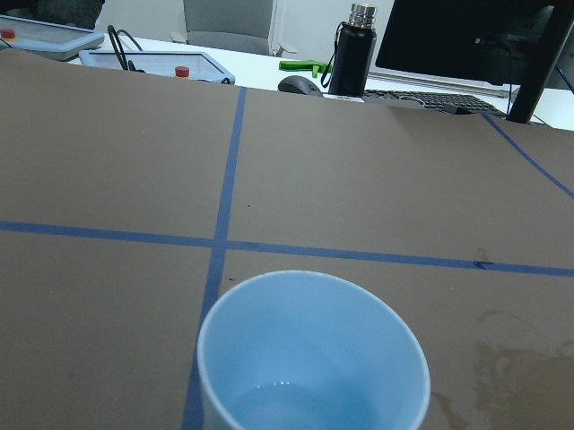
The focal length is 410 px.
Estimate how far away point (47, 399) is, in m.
0.196
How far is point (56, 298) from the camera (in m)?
0.247
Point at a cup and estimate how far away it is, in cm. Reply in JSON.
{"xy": [301, 349], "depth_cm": 18.5}
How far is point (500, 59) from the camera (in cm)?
78.3
